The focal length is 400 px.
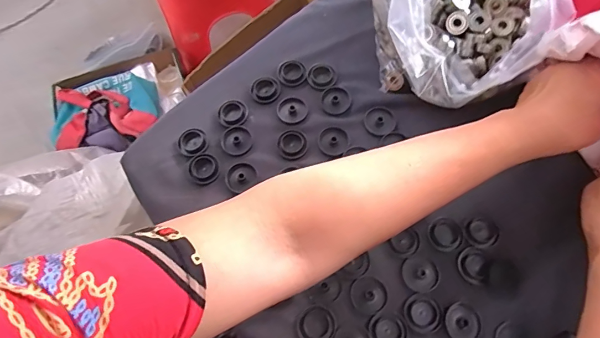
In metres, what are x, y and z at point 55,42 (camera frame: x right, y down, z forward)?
(-0.732, -0.379, 1.197)

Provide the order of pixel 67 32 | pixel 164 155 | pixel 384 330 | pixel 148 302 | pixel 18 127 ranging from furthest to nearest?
pixel 67 32 > pixel 18 127 > pixel 164 155 > pixel 384 330 > pixel 148 302

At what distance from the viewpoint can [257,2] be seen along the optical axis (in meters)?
0.937

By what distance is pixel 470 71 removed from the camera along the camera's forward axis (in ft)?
1.306

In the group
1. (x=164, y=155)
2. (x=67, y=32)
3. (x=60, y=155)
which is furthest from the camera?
(x=67, y=32)

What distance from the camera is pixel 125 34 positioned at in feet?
3.804

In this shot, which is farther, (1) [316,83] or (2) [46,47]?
(2) [46,47]

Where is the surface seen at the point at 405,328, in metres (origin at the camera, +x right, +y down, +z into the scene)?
(0.094, 0.143, 0.357)

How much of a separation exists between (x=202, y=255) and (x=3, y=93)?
46.95 inches

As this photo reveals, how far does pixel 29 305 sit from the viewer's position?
18.7 centimetres

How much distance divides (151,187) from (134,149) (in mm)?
48

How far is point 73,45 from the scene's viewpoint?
3.907 feet

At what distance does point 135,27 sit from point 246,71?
0.848 m

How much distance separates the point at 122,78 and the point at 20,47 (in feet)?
1.654

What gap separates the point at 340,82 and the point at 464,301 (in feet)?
0.850

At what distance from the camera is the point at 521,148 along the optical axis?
31.5cm

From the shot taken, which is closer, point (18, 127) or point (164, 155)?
point (164, 155)

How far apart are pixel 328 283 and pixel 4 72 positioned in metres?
1.215

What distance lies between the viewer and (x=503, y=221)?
386mm

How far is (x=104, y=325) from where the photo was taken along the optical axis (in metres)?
0.197

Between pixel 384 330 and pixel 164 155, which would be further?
pixel 164 155

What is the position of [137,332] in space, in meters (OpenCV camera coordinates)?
(-0.083, 0.083, 0.204)

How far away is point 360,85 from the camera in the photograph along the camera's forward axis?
1.501ft
